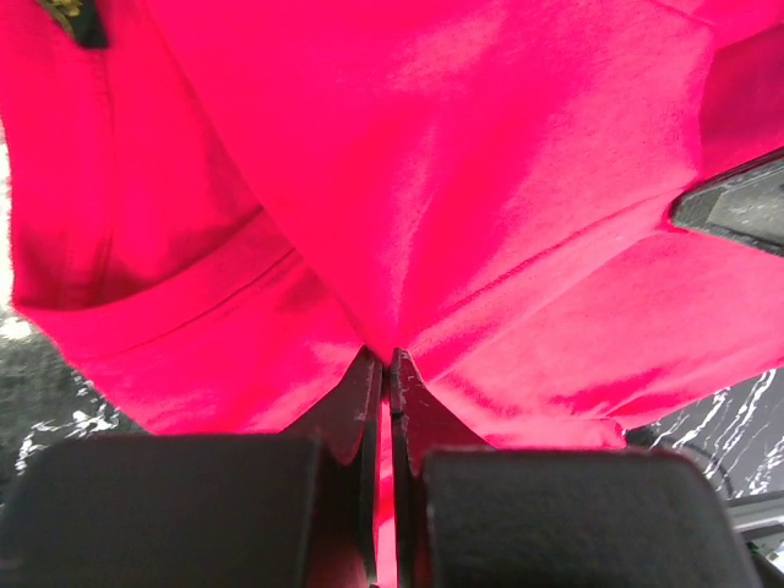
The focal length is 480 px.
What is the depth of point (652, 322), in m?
0.268
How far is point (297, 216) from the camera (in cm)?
15.4
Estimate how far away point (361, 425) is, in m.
0.085
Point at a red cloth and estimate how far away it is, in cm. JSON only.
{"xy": [260, 190], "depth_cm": 14.8}
